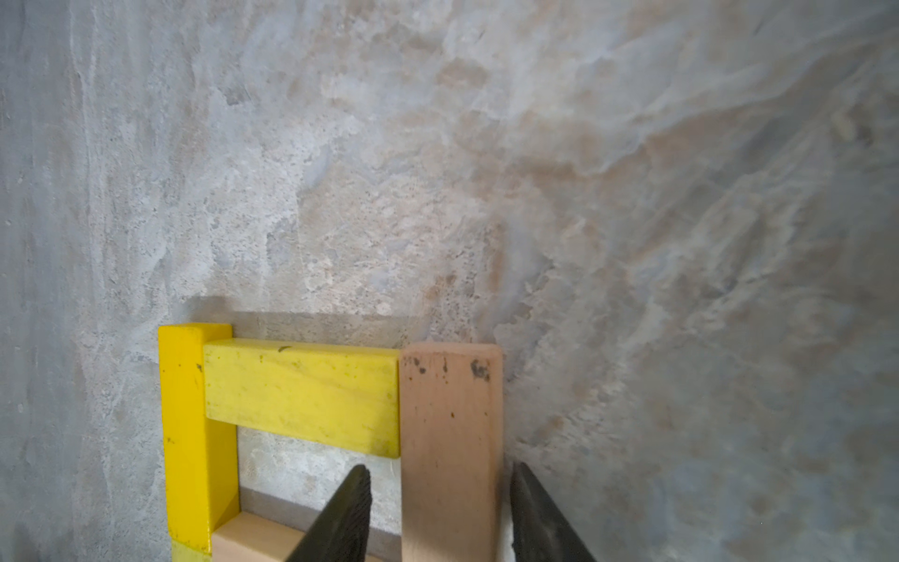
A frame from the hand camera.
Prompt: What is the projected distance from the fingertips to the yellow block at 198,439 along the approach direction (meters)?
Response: 0.030 meters

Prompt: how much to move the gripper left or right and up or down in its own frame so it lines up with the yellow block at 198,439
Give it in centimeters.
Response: 10.1 centimeters to the left and 2.1 centimeters down

